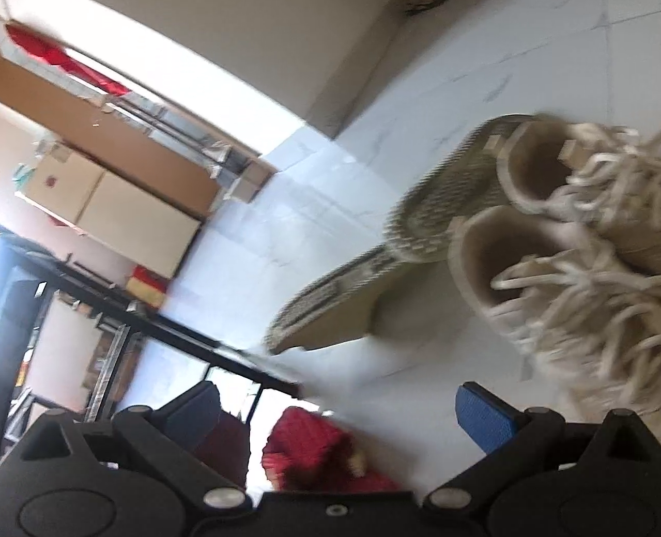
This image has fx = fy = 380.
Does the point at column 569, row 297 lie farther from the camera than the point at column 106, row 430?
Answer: yes
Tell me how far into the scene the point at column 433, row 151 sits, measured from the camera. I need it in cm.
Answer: 55.1 cm
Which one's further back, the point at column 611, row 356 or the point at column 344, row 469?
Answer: the point at column 344, row 469
